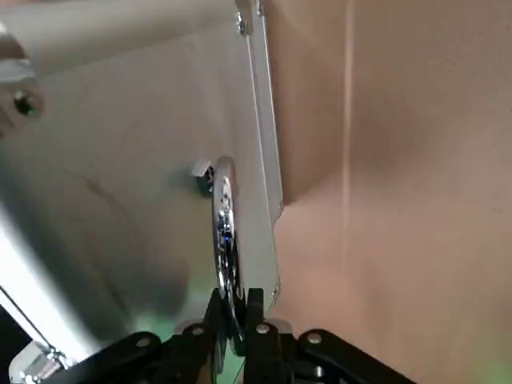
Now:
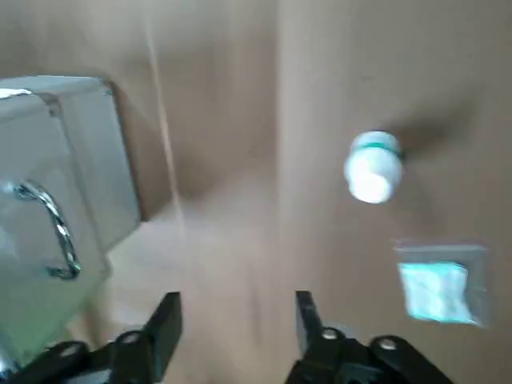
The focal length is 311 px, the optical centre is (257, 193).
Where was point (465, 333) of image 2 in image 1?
out of view
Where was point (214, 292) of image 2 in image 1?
[381, 289]
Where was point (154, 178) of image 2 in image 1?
[313, 143]
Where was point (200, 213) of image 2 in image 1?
[385, 188]
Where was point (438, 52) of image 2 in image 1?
out of view
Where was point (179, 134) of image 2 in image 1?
[376, 69]
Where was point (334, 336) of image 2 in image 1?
on the gripper
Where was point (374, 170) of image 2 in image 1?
out of view
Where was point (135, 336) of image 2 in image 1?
on the gripper
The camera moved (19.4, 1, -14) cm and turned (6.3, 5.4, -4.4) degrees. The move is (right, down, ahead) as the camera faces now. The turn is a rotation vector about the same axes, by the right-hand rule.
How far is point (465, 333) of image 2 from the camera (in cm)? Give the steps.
Match in image 1: out of view, so can't triangulate
Depth ~ 40.5 cm
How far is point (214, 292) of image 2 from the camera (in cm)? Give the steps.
Match in image 1: (381, 289)
Lens distortion: small
Without the rotation = (381, 289) rotated by (-6.3, -5.4, 4.4) degrees = (344, 333)
Shift in x = 344 - 214 = 130 px
Pixels from centre = 344 - 257 = 87 px
Depth = (focal length * move right - pixels from centre * move ahead) / shift = (311 * 19.4 - 87 * (-14)) / 130 = (6033.4 - (-1218)) / 130 = 7251.4 / 130 = 55.8 cm
